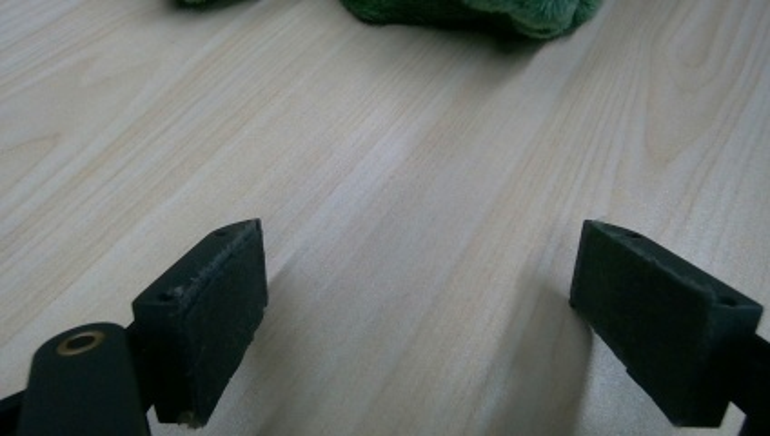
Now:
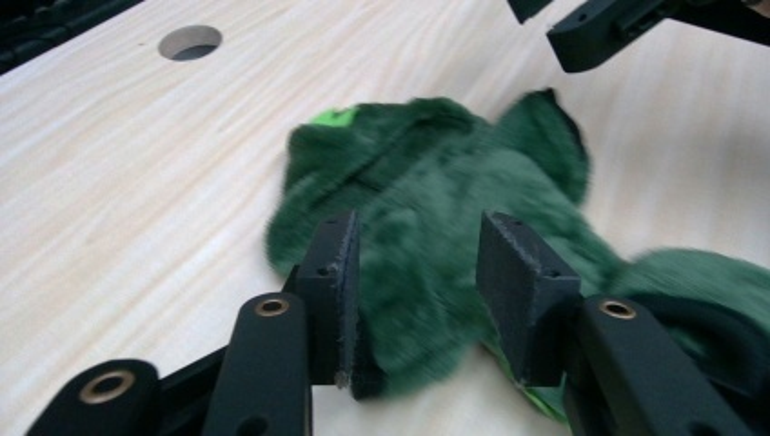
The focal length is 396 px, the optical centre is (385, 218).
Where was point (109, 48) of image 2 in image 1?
out of view
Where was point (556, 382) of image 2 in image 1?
on the gripper
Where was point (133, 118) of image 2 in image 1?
out of view
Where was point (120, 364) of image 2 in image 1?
on the gripper
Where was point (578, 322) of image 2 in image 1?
on the gripper
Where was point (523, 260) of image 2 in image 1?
on the gripper
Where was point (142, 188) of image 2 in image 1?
out of view
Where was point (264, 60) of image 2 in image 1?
out of view
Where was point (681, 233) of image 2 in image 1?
out of view
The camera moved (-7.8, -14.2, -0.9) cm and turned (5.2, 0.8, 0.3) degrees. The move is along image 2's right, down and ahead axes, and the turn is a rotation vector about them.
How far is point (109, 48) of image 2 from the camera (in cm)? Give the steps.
In image 1: out of view, so can't triangulate
Depth by eye ≈ 31.2 cm
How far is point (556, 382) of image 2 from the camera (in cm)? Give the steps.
In image 1: it moves with the camera, so can't triangulate
Depth by eye ≈ 7.9 cm
